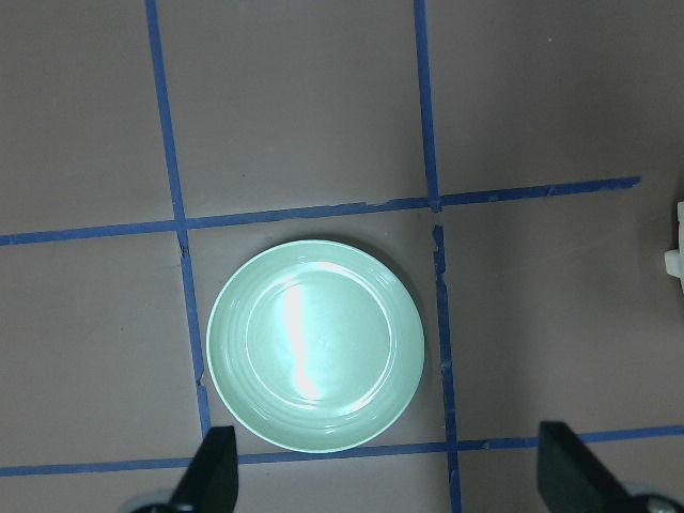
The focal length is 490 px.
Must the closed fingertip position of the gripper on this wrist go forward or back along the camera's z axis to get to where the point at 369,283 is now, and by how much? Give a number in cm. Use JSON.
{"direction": "forward", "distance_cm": 31.0}

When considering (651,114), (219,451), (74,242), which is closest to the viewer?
(219,451)

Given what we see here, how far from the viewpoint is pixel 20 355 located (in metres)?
0.501

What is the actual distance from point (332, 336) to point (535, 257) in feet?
0.678

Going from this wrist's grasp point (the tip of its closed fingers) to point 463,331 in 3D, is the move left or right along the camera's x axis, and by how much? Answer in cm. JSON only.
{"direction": "right", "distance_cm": 10.0}

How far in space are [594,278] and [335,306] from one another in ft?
0.808

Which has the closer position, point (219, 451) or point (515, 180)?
point (219, 451)

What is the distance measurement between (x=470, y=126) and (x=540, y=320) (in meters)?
0.194

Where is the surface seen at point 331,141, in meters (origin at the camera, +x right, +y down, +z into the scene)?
(-0.014, -0.106, 0.461)

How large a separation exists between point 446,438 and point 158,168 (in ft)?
1.261

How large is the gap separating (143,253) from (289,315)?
154mm

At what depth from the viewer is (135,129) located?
1.537ft

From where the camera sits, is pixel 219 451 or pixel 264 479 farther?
pixel 264 479

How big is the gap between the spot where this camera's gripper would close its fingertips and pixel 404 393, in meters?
0.324

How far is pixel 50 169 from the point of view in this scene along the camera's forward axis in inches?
18.78

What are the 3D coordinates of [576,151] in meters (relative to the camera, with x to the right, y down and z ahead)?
(0.210, -0.096, 0.452)

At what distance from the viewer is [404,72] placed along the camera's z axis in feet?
1.478

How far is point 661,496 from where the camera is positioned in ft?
1.596

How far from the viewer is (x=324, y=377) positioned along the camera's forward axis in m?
0.485

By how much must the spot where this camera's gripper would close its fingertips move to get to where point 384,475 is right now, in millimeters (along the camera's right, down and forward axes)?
(26, 162, 337)

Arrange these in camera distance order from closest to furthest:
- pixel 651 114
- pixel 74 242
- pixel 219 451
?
pixel 219 451 < pixel 651 114 < pixel 74 242

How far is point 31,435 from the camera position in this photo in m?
0.511

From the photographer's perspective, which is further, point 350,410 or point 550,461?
point 350,410

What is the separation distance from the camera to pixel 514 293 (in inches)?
18.49

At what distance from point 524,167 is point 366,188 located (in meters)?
0.147

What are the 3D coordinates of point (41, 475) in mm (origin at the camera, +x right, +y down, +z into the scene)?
(-321, 231, 516)

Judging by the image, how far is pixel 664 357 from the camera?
470mm
